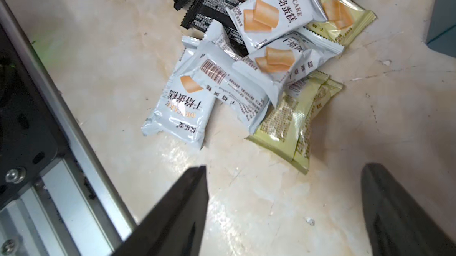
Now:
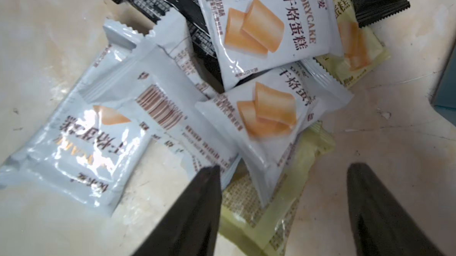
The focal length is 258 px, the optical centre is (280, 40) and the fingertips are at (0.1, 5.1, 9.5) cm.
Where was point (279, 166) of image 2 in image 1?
[280, 82]
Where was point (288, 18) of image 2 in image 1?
[280, 5]
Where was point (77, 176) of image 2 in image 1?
[179, 124]
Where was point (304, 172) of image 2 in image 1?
[311, 99]
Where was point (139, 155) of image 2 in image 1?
[210, 109]
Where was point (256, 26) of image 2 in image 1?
[261, 15]
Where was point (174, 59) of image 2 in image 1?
[217, 44]
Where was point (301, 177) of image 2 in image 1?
[309, 103]
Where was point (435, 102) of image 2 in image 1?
[428, 41]
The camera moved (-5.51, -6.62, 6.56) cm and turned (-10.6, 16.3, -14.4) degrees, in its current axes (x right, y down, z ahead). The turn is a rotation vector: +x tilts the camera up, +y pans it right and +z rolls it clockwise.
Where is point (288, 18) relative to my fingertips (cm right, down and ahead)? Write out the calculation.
Match in image 1: (280, 5)
Lens distortion: small
Without the rotation = (280, 5) rotated by (10.6, -16.3, 14.4) degrees = (220, -56)
Shift in y = -56 - 18 = -74 px
Pixels from centre = -56 - 40 = -96 px
Depth = (focal length * move down - pixels from centre * move ahead) / shift = (258 * (-6.62) - (-96) * 6.56) / (-74) = (-1707.96 - (-629.76)) / (-74) = -1078.2 / (-74) = 14.6 cm
Right of the camera ≈ 0.5 cm
Down from the camera ≈ -1.1 cm
From the fingertips = (right, down, depth) - fingertips = (0.5, -1.1, 14.6) - (0.1, 5.1, 9.5) = (0.4, -6.2, 5.1) cm
Would the fingertips close on that exact spot? no
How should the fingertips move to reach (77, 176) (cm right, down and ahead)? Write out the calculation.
Match in image 1: (179, 124)
Lens distortion: small
Without the rotation = (179, 124) rotated by (10.6, -16.3, 14.4) degrees = (72, 43)
Shift in y = 43 - 176 = -133 px
Pixels from centre = 43 - 40 = 3 px
Depth = (focal length * move down - pixels from centre * move ahead) / shift = (258 * (-6.62) - 3 * 6.56) / (-133) = (-1707.96 - 19.68) / (-133) = -1727.64 / (-133) = 13.0 cm
Right of the camera ≈ -10.3 cm
Down from the camera ≈ 6.4 cm
From the fingertips = (right, down, depth) - fingertips = (-10.3, 6.4, 13.0) - (0.1, 5.1, 9.5) = (-10.4, 1.3, 3.5) cm
Would the fingertips close on that exact spot? no
